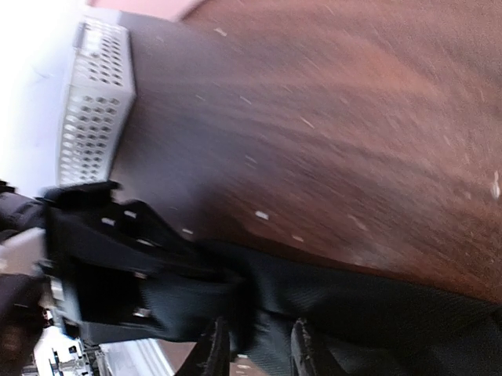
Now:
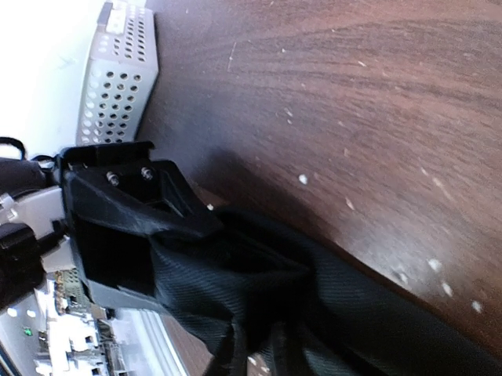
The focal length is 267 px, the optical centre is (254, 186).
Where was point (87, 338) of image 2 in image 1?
[70, 348]
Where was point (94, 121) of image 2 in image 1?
[73, 142]
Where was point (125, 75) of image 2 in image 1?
[103, 99]
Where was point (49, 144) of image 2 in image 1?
[27, 161]
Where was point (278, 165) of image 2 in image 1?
[242, 201]
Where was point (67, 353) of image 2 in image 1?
[52, 365]
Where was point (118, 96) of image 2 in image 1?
[97, 119]
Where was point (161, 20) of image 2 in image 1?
[135, 41]
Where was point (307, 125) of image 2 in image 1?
[263, 171]
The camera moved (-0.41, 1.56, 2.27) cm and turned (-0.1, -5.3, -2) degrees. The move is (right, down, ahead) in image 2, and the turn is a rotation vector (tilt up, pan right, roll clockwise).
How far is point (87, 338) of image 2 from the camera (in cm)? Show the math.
Match in image 1: (70, 348)
Lens distortion: too large to triangulate
Estimated depth ≈ 258.7 cm
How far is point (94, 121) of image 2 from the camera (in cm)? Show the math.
Match in image 1: (73, 142)
Lens distortion: too large to triangulate
Estimated depth ≈ 27.3 cm
